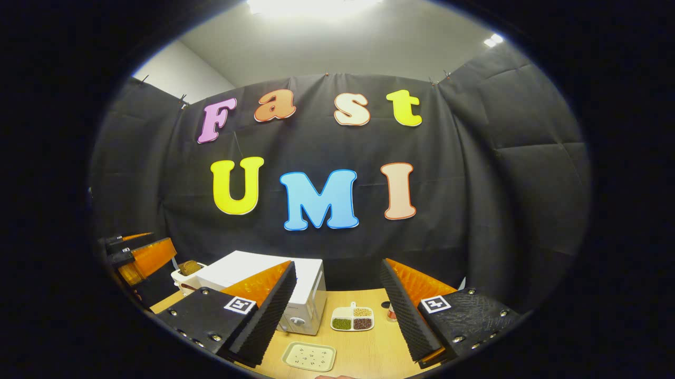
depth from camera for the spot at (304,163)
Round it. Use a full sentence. From the viewpoint of this photo, the spot at (304,163) is 28 inches away.
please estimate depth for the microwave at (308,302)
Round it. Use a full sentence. The z-distance from the camera to the microwave at (308,302) is 13 inches.
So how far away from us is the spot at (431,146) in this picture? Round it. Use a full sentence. The distance from the camera to the spot at (431,146) comes out to 28 inches.
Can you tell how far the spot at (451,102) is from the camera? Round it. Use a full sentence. The spot at (451,102) has a depth from the camera of 24 inches.
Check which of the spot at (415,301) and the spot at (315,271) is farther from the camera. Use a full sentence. Out of the spot at (415,301) and the spot at (315,271), the one further from the camera is the spot at (315,271).
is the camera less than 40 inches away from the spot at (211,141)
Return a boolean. true
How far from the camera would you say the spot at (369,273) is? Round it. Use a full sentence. The range from the camera to the spot at (369,273) is 26 inches.
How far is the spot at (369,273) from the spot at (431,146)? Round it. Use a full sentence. distance from the spot at (369,273) to the spot at (431,146) is roughly 29 inches
